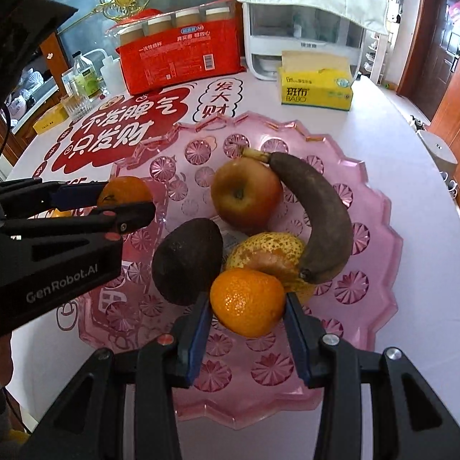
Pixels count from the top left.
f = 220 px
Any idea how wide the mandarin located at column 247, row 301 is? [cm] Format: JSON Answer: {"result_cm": 4}
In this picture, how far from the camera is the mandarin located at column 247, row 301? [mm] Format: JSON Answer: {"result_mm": 89}
